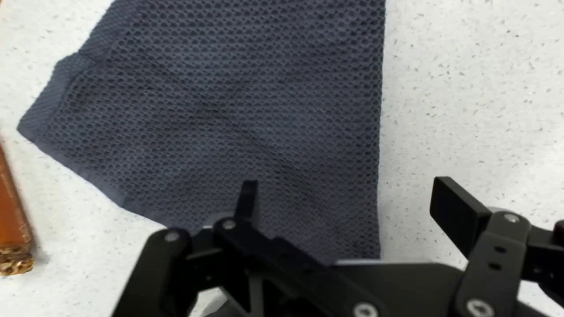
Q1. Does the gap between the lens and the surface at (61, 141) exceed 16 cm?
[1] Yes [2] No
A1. 1

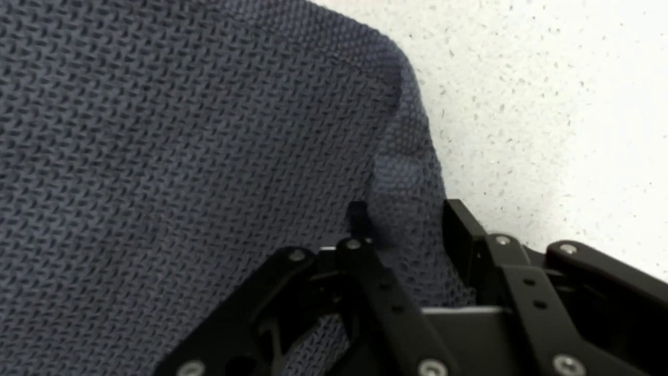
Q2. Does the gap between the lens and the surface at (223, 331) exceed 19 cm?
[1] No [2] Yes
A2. 1

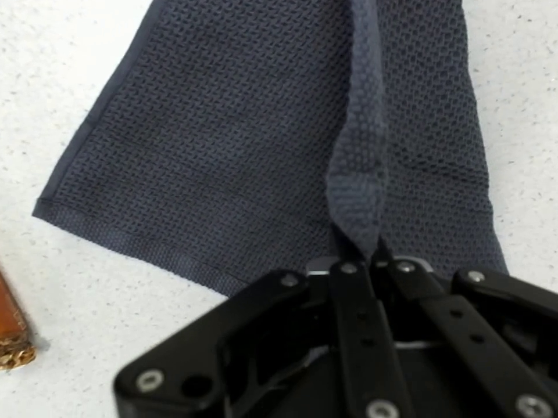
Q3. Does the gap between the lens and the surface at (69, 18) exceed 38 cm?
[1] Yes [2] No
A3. 2

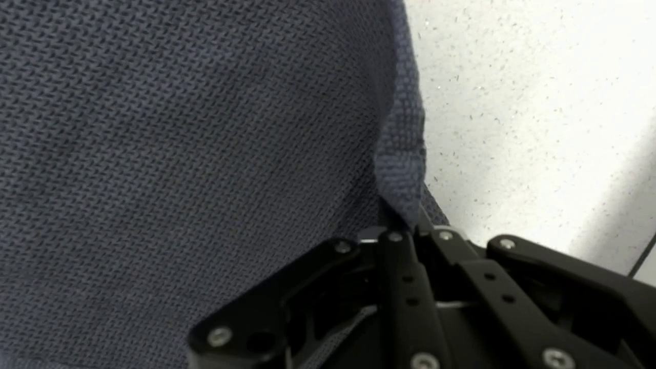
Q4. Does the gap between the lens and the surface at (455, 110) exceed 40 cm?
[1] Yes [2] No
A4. 2

